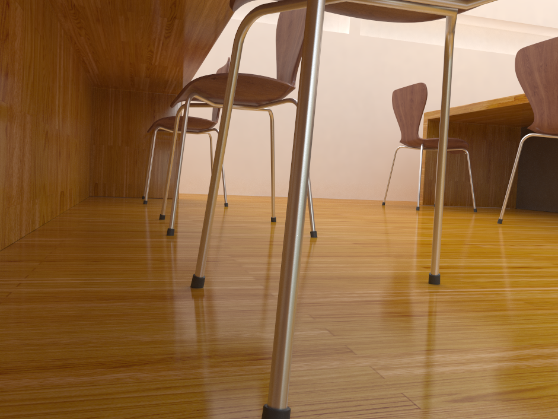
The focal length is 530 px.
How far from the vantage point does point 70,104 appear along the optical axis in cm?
181

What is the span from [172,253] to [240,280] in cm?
27

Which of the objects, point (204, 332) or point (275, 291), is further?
point (275, 291)

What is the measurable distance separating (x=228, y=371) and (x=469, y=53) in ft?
13.8

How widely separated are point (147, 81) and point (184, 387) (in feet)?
7.35

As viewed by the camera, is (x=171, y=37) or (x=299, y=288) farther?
(x=171, y=37)

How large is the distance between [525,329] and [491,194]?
323 cm

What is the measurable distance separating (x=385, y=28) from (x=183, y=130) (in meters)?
3.29

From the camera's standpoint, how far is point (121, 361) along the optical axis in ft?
1.39

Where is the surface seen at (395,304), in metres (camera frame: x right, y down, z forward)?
(0.15, 0.12, 0.65)

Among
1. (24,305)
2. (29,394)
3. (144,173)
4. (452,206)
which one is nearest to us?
(29,394)

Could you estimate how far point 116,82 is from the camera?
2.51 meters

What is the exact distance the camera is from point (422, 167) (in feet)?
11.3

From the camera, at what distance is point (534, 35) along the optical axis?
14.7 feet

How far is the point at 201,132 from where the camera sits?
2.51 m

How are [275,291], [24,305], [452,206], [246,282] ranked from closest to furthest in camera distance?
1. [24,305]
2. [275,291]
3. [246,282]
4. [452,206]

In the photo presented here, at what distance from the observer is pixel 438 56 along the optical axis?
4025mm

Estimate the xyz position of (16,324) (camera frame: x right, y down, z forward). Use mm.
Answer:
(-250, 110, 506)

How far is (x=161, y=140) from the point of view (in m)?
2.79

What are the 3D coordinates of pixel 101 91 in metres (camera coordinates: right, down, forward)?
(-0.91, -0.60, 2.69)

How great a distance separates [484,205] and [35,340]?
11.4 ft

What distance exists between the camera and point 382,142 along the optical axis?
3.95m

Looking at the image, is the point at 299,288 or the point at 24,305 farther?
the point at 299,288
